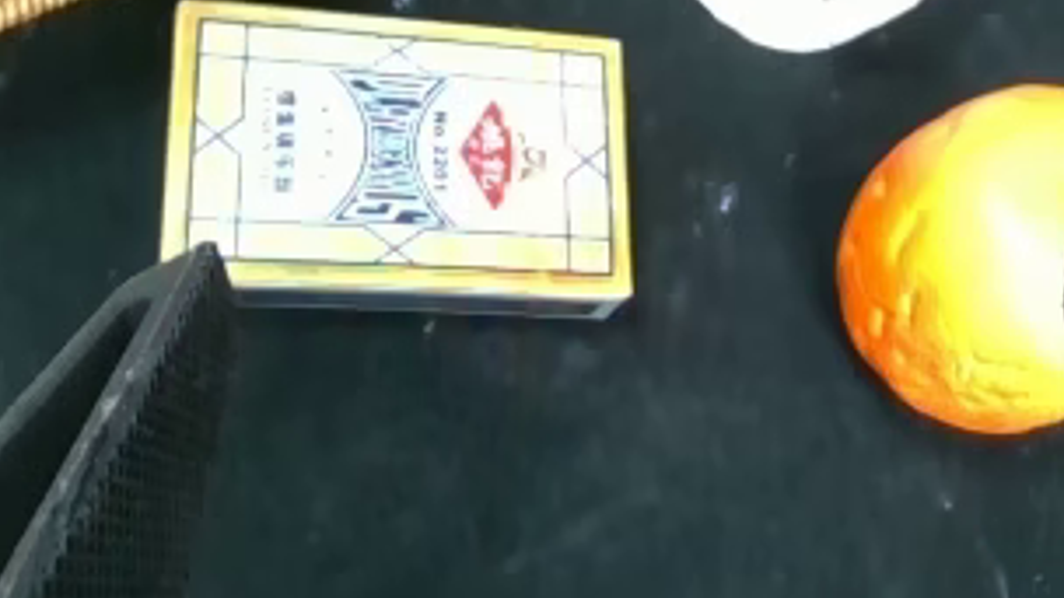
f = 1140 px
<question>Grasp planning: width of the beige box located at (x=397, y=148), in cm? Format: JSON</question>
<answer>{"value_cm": 6.2}</answer>
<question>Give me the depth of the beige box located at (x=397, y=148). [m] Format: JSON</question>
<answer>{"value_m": 0.236}</answer>
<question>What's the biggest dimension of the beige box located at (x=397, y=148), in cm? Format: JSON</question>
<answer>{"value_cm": 9.5}</answer>
